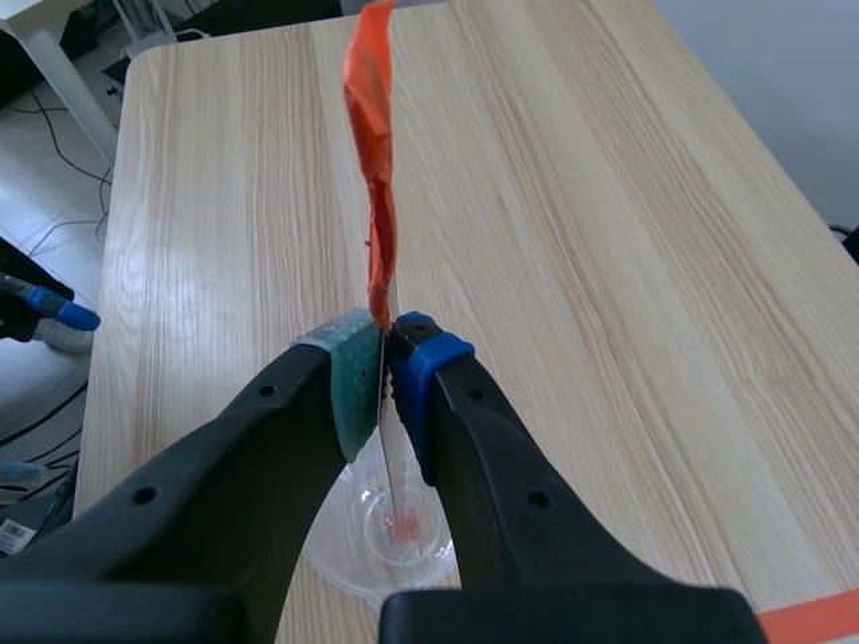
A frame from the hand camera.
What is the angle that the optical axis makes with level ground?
about 61°
